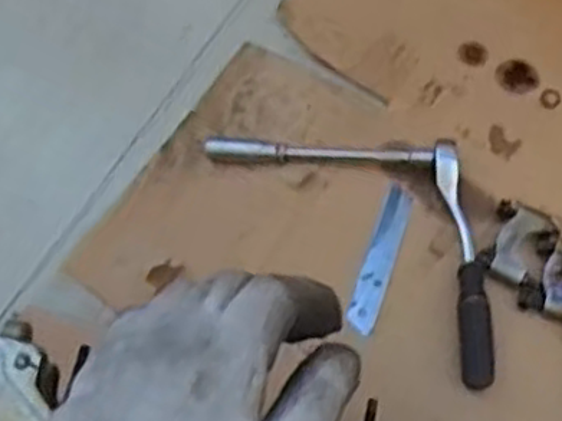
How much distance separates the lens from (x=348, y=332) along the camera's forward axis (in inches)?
21.18

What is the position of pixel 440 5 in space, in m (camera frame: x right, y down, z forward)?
(0.110, -0.142, 0.621)

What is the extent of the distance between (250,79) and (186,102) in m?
0.045

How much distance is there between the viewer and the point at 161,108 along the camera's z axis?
24.27 inches

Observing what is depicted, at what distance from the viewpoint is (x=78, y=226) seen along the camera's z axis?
59.1cm

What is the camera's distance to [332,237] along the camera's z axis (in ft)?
1.850

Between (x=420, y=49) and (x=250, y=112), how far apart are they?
0.122 meters

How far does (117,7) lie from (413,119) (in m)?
0.221

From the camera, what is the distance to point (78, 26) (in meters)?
0.649

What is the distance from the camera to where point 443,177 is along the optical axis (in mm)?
547

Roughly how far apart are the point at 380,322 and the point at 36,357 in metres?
0.202

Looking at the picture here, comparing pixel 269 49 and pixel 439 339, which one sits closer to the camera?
pixel 439 339

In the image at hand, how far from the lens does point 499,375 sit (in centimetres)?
51.8

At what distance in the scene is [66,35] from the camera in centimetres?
64.8

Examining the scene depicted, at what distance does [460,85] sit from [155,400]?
33.5 cm

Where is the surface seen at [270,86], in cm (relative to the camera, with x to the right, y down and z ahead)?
(-0.6, -8.1, 60.7)

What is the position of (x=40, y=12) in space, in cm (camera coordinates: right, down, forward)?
(-16.4, -13.7, 65.5)

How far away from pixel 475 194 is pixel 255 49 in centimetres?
17.9

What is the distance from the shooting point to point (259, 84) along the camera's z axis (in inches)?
23.97
